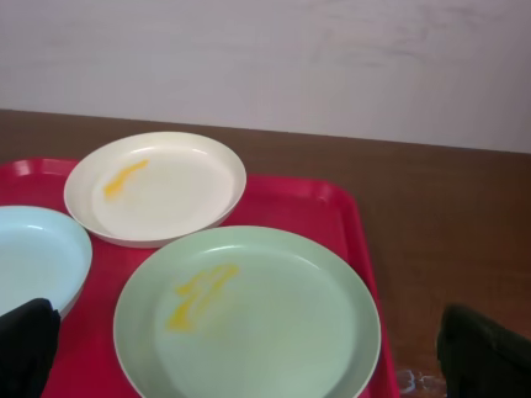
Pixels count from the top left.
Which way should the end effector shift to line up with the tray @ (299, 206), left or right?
right
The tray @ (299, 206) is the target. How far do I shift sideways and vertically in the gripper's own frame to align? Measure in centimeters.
right 5.7 cm, then down 14.1 cm
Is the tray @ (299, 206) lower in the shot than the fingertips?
no
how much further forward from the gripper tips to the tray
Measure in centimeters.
31.1 cm
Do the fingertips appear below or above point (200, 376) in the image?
above
